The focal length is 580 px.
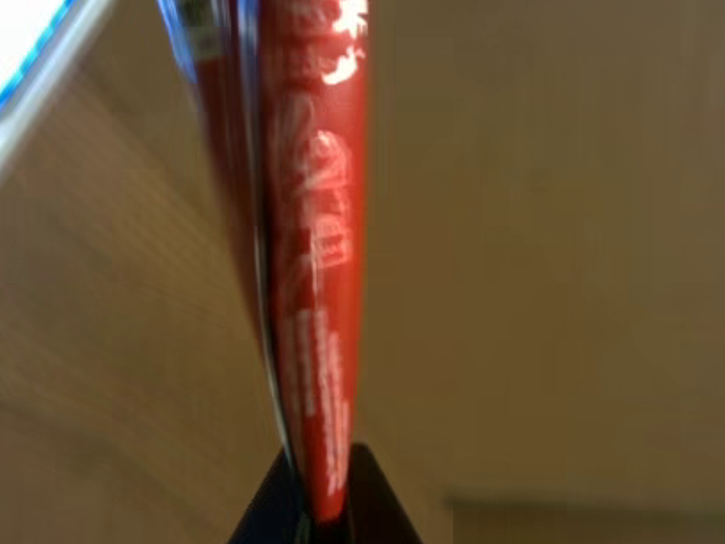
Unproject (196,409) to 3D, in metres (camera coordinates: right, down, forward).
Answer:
(-0.097, 0.080, 0.333)

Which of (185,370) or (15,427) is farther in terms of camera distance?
(185,370)

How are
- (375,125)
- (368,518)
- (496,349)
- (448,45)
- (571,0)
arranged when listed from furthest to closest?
1. (496,349)
2. (375,125)
3. (448,45)
4. (571,0)
5. (368,518)

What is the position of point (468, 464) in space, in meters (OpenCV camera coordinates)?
(0.127, 0.233, 0.710)

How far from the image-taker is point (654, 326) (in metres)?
0.45

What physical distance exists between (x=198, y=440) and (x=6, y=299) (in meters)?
0.14

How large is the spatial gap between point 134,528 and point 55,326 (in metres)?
0.11

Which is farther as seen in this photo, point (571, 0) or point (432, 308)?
point (432, 308)

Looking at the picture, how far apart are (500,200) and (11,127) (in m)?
0.27

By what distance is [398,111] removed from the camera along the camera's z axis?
0.32m

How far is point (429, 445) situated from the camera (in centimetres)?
67.6

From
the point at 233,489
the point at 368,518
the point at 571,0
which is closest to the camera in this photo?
the point at 368,518

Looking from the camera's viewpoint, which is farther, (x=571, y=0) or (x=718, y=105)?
(x=718, y=105)

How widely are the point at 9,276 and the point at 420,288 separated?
28.8cm

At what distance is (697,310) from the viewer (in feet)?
1.39

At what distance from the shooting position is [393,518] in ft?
0.22

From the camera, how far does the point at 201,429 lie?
1.096 feet

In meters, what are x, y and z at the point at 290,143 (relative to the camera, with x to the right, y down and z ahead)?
(-0.009, -0.015, 0.068)

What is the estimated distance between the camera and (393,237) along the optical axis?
404 millimetres

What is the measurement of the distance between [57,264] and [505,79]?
0.23 m

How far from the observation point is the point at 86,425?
263mm

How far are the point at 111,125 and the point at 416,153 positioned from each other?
0.17 meters

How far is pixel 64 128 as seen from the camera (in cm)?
27.0
